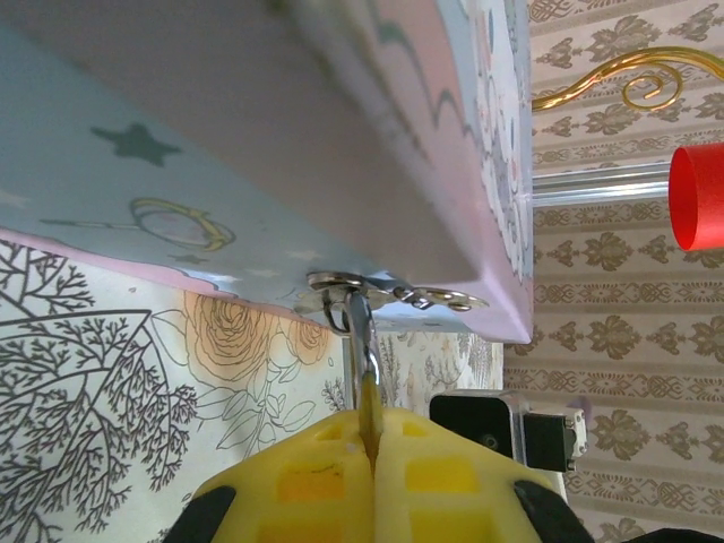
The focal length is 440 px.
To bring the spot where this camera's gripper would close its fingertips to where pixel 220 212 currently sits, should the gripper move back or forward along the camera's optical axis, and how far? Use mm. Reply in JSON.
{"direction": "back", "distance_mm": 35}

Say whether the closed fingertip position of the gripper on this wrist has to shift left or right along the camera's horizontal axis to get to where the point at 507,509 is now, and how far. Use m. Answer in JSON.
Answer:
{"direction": "right", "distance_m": 0.017}

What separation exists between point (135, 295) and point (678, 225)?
419 millimetres

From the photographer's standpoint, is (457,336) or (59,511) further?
(457,336)

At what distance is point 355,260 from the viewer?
2.92 inches

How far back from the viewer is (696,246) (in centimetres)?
34.3

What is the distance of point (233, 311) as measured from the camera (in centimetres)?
12.3

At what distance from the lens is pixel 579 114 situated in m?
0.613

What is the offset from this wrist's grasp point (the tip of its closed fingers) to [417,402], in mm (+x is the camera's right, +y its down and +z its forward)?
(31, 47, 181)

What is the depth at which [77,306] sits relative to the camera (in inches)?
3.26

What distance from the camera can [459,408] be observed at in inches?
8.01

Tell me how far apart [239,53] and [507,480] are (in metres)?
0.063

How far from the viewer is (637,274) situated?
687 mm

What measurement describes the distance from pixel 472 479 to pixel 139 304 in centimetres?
7.5

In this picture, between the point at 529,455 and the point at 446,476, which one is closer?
the point at 446,476

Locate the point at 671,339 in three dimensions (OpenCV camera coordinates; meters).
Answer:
(0.448, 0.099, 0.640)

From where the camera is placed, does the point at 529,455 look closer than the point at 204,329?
No

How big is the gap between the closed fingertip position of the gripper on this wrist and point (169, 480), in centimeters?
5.0

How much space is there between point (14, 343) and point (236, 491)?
0.151ft

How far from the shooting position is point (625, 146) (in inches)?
26.01

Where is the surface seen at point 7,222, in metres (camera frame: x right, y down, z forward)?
(-0.057, -0.008, 0.069)

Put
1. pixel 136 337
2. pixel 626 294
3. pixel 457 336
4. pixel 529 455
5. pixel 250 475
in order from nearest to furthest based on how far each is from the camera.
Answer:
pixel 250 475 → pixel 136 337 → pixel 529 455 → pixel 457 336 → pixel 626 294

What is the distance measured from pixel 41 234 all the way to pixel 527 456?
19.5 centimetres

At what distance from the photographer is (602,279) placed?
704 mm

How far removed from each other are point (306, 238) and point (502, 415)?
0.160 meters

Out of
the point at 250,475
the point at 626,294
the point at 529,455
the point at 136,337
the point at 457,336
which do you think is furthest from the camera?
the point at 626,294

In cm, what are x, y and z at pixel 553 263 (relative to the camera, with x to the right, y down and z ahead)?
(31.8, -1.6, 74.4)
